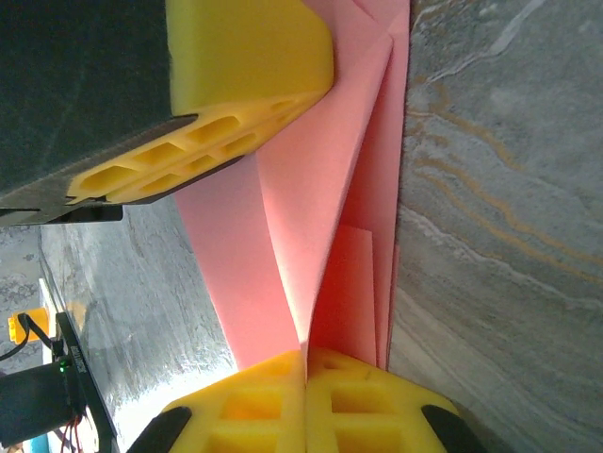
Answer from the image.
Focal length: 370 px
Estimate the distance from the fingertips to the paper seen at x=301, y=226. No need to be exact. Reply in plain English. Close to 4 centimetres.
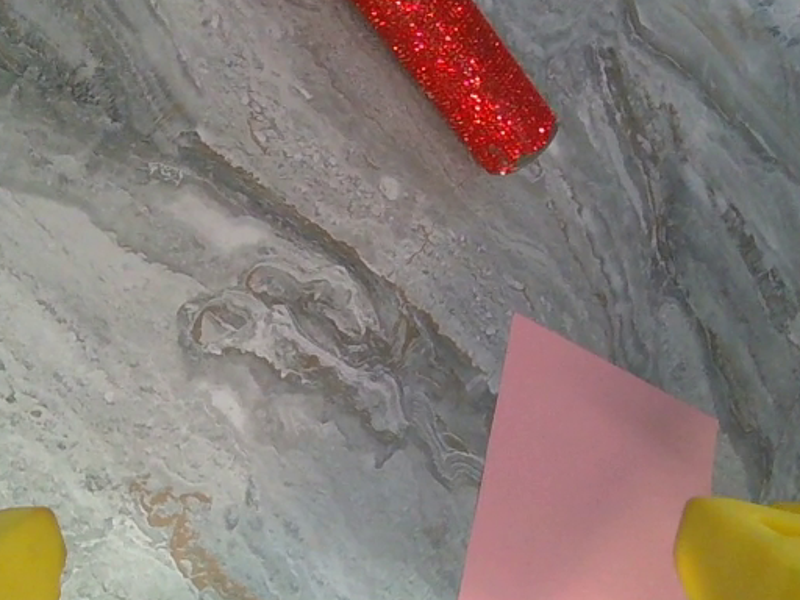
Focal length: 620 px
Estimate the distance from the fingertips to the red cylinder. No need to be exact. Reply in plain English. Close to 21 centimetres.
